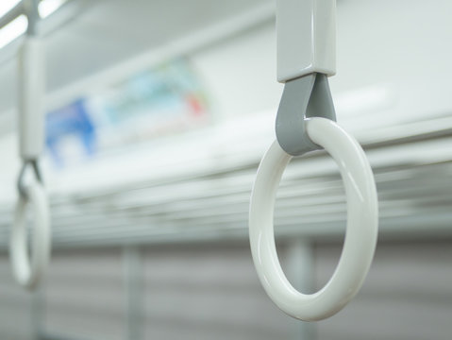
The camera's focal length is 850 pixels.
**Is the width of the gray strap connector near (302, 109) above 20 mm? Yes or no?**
yes

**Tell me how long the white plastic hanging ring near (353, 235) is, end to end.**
116 mm

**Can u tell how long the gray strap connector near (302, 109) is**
51 mm

